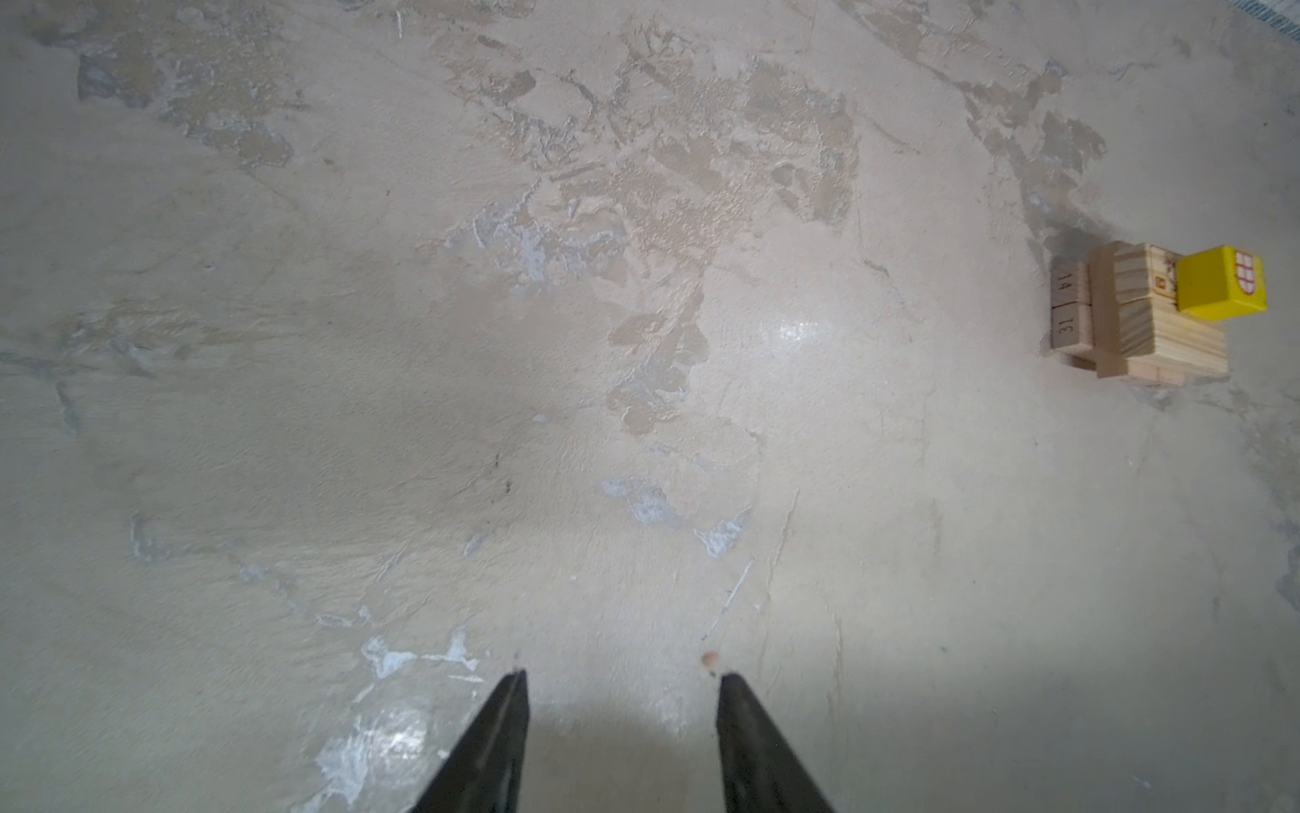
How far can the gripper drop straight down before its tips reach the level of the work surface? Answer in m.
Around 0.100 meters.

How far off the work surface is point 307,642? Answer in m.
Around 0.000 meters.

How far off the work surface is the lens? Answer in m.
Around 0.197 meters.

